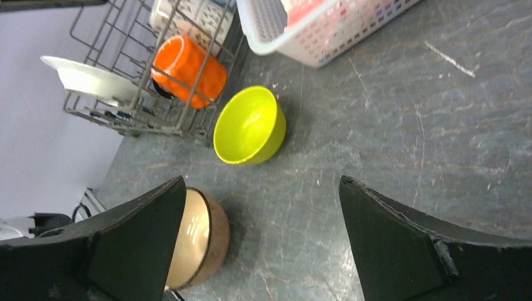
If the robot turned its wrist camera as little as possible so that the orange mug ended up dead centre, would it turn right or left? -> left
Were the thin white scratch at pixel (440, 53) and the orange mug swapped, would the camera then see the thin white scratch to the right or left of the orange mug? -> left
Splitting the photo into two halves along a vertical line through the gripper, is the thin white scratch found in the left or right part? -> right
